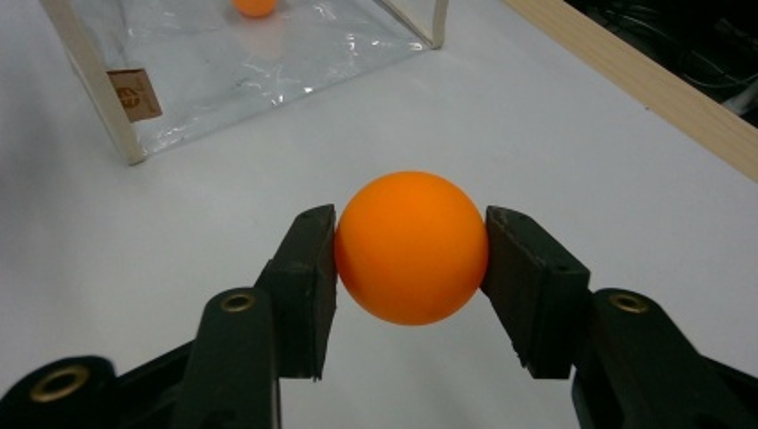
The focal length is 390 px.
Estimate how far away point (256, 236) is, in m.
0.220
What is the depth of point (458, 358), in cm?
19.4
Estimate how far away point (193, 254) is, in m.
0.211
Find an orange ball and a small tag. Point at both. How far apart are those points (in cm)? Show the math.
Orange ball: at (412, 247), depth: about 8.0 cm
Small tag: at (136, 95), depth: about 21.2 cm
Gap in the image plane: about 15.7 cm
Depth gap = 21.2 - 8.0 = 13.2 cm
Total distance = sqrt(gap in the image plane^2 + depth gap^2) = sqrt(15.7^2 + 13.2^2) = 20.5 cm
